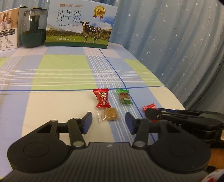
* **distance from camera to the spot at column 77, row 69:** 26.6 cm
* **distance from the spot at column 103, row 11 to the red-wrapped candy at column 101, row 99:** 35.7 cm
* **distance camera to the red-wrapped candy at column 101, row 99:** 18.8 cm
* **spatial distance the spot at column 113, row 34 to the spot at column 155, row 42:** 29.1 cm
